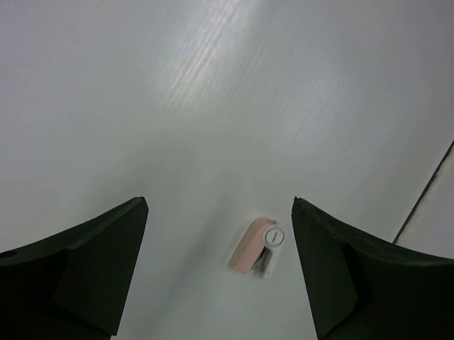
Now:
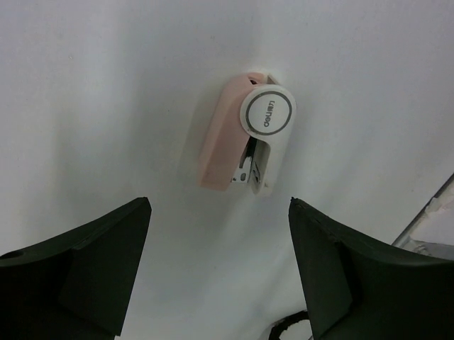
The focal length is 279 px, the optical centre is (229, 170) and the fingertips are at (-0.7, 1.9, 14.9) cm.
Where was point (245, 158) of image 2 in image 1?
[259, 258]
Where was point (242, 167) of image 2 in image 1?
[256, 262]
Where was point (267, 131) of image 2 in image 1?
[273, 244]
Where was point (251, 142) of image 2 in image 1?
[263, 250]
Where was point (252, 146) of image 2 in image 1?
[263, 252]
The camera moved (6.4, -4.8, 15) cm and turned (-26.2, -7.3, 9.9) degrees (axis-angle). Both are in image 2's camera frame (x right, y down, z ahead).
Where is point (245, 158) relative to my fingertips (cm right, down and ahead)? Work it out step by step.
Same point in image 1: (259, 258)
Lens distortion: small
Without the rotation = (259, 258) rotated by (26.2, 7.3, -9.9) degrees = (298, 119)
Disparity in x = 298 - 245 = 53 px
Pixels from centre = 298 - 229 = 69 px
Depth = (focal length · move right - pixels from centre · move ahead) / disparity = (279 · 6.4 - 69 · 15) / 53 = (1785.6 - 1035) / 53 = 750.6 / 53 = 14.2 cm
Right of the camera = (x - centre x) · depth / focal length = (245 - 229) · 14.2 / 279 = 0.8 cm
Down from the camera = (y - centre y) · depth / focal length = (158 - 170) · 14.2 / 279 = -0.6 cm
Offset = (right, down, depth) - fingertips = (0.8, -0.6, 14.2) - (-0.7, 1.9, 14.9) = (1.5, -2.5, -0.7) cm
Would closing now pinch that exact spot? no
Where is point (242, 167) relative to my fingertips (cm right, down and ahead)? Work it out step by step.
Same point in image 1: (256, 262)
Lens distortion: small
Without the rotation = (256, 262) rotated by (26.2, 7.3, -9.9) degrees = (296, 123)
Disparity in x = 296 - 242 = 54 px
Pixels from centre = 296 - 229 = 67 px
Depth = (focal length · move right - pixels from centre · move ahead) / disparity = (279 · 6.4 - 67 · 15) / 54 = (1785.6 - 1005) / 54 = 780.6 / 54 = 14.5 cm
Right of the camera = (x - centre x) · depth / focal length = (242 - 229) · 14.5 / 279 = 0.7 cm
Down from the camera = (y - centre y) · depth / focal length = (167 - 170) · 14.5 / 279 = -0.2 cm
Offset = (right, down, depth) - fingertips = (0.7, -0.2, 14.5) - (-0.7, 1.9, 14.9) = (1.4, -2.1, -0.4) cm
Would closing now pinch that exact spot? maybe
